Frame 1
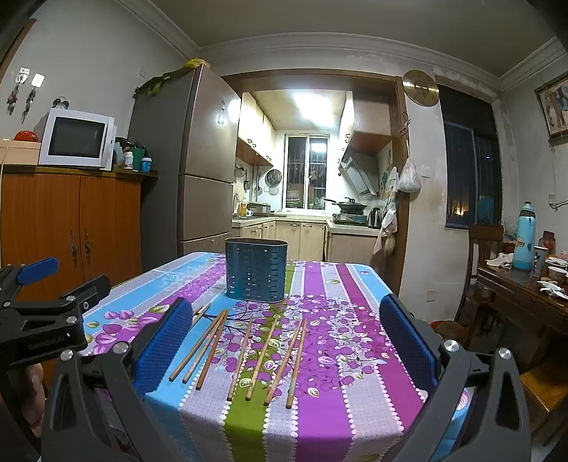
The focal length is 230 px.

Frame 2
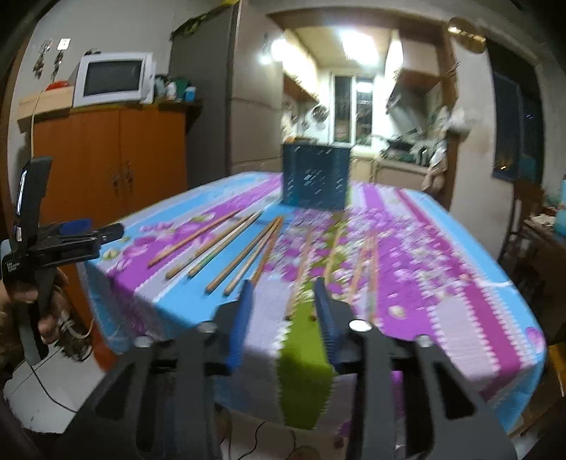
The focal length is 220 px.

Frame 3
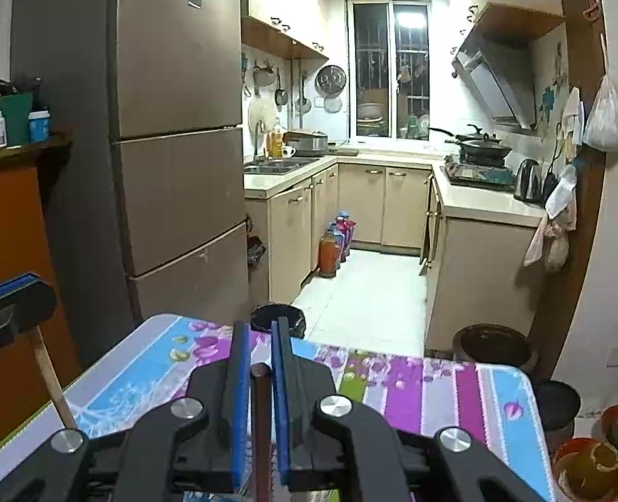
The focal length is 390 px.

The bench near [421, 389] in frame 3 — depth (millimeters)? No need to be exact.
roughly 590 millimeters
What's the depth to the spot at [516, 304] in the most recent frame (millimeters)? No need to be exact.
roughly 1572 millimeters
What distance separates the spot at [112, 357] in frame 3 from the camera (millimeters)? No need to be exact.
roughly 627 millimeters
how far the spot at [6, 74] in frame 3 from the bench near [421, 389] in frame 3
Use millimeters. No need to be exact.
roughly 1481 millimeters
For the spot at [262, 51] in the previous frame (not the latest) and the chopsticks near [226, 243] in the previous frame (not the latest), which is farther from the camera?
the spot at [262, 51] in the previous frame (not the latest)
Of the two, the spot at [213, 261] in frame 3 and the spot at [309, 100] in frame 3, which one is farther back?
the spot at [309, 100] in frame 3
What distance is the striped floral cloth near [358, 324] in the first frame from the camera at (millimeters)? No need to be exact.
roughly 414 millimeters
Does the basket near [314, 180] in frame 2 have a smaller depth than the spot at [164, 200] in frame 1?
yes
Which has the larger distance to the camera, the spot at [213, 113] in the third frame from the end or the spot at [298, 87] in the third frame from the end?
the spot at [298, 87] in the third frame from the end
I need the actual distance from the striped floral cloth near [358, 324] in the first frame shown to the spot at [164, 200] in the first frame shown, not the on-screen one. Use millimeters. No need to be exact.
roughly 1122 millimeters
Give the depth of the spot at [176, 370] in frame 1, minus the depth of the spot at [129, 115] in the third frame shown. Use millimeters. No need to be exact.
-541 millimeters
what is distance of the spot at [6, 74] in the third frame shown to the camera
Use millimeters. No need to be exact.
roughly 892 millimeters
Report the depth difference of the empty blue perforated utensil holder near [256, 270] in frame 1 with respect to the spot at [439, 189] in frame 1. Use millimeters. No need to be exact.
roughly -938 millimeters
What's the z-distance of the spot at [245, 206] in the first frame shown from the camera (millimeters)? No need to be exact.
roughly 3310 millimeters
